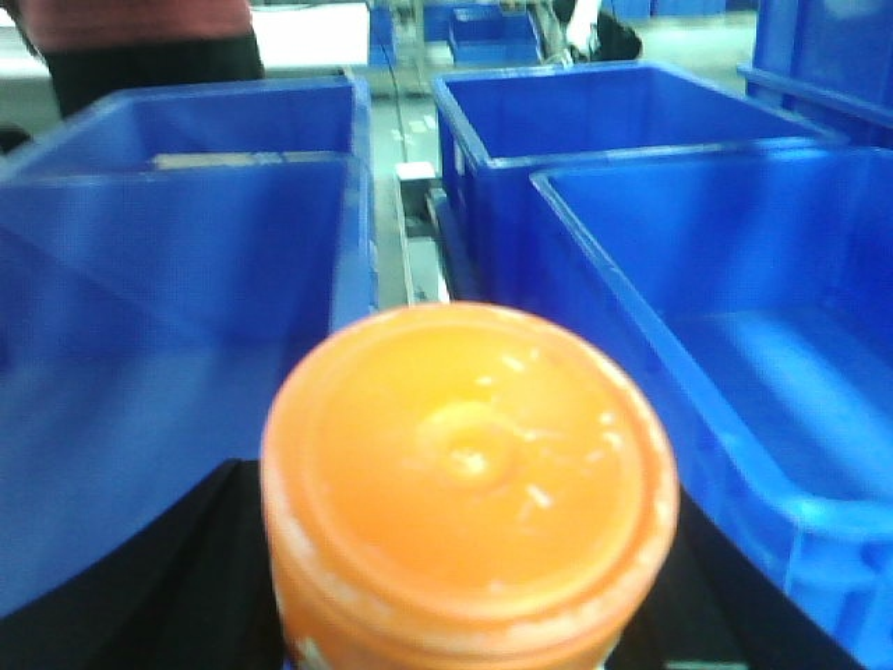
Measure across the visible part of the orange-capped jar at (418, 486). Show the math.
Actual span ≈ 4.9 cm
Endpoints: (263, 486), (678, 486)
Span in pixels = 678 - 263 = 415 px
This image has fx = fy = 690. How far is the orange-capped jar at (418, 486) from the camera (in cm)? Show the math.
Depth = focal length · actual span / span in pixels = 690 · 4.9 / 415 = 8.1 cm
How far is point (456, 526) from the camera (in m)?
0.076
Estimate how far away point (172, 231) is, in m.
0.594
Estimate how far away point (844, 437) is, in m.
0.527
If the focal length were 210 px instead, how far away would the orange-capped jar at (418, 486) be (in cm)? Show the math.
Depth = focal length · actual span / span in pixels = 210 · 4.9 / 415 = 2.5 cm
